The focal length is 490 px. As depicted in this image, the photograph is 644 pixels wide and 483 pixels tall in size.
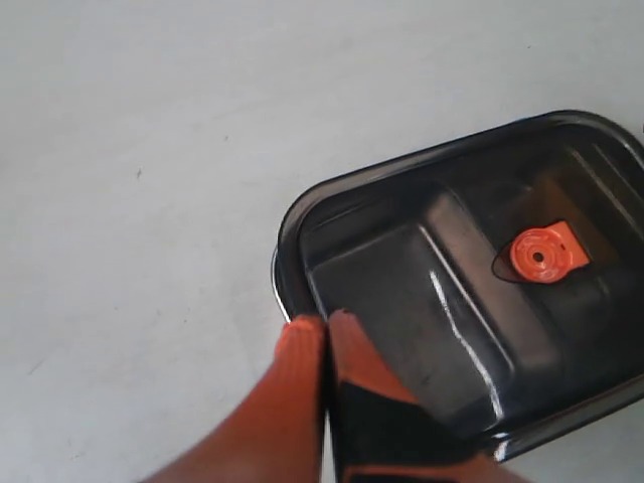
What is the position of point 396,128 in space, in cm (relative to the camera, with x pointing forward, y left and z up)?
(36.8, -5.6, 6.7)

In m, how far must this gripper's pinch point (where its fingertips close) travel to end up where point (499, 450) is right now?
0.152

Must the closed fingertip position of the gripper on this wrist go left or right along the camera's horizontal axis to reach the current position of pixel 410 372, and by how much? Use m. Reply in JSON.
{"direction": "right", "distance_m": 0.051}

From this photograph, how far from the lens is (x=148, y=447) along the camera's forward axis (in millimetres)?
274

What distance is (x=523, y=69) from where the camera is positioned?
0.398 m

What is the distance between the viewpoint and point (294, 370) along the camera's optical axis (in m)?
0.088

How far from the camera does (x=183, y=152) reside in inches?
13.69

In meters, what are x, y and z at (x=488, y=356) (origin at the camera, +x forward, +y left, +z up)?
(0.299, -0.100, -0.083)

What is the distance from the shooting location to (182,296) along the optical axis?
30.8 cm

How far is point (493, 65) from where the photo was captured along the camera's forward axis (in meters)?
0.397

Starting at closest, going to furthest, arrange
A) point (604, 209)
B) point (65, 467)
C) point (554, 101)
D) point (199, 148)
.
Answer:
point (65, 467) → point (604, 209) → point (199, 148) → point (554, 101)

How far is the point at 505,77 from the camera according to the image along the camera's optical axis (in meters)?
0.393

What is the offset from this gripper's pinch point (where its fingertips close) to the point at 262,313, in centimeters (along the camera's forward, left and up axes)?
(18.8, 3.8, -2.7)

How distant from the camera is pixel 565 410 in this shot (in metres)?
0.244

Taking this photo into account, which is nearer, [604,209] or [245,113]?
[604,209]

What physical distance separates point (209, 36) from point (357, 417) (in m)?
0.371

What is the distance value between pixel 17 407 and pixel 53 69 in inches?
9.17

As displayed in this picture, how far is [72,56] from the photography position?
1.222 ft

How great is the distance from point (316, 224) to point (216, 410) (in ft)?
0.396

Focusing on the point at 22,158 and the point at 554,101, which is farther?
the point at 554,101

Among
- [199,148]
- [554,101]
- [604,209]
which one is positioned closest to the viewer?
[604,209]

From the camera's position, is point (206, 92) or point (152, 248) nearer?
point (152, 248)

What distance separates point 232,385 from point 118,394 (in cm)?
6.4

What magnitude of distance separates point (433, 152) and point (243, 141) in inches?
5.54

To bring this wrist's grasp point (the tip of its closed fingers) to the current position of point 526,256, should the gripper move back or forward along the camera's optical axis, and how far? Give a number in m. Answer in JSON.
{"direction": "forward", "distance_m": 0.144}

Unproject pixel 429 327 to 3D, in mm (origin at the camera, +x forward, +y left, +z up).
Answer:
(311, -68, -68)

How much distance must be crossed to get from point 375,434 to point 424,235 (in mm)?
270
